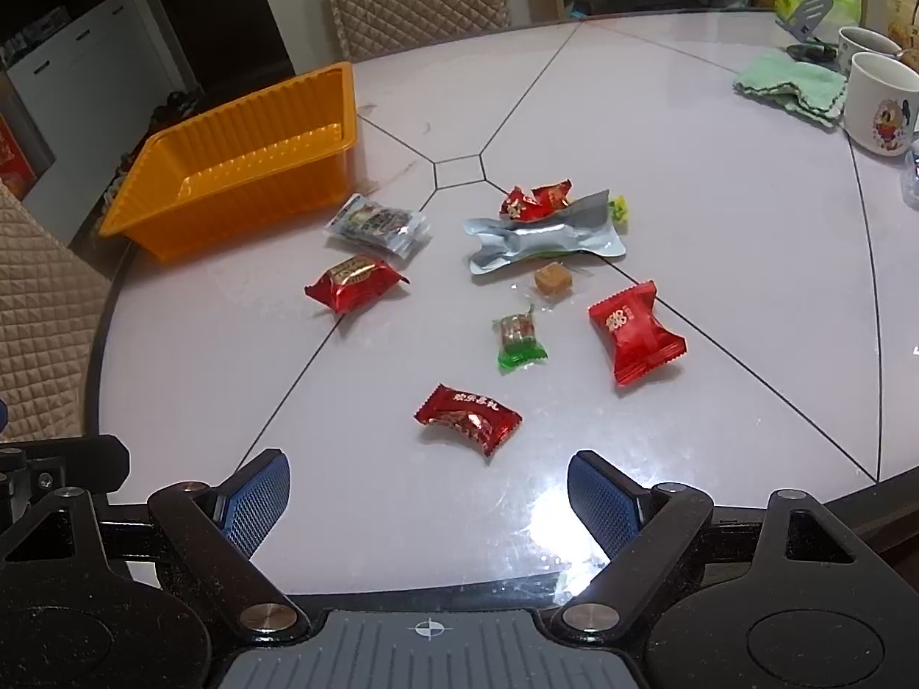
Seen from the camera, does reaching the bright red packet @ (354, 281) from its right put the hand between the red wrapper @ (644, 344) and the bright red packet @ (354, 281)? yes
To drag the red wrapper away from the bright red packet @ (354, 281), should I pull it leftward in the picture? no
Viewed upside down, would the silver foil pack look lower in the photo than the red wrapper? yes
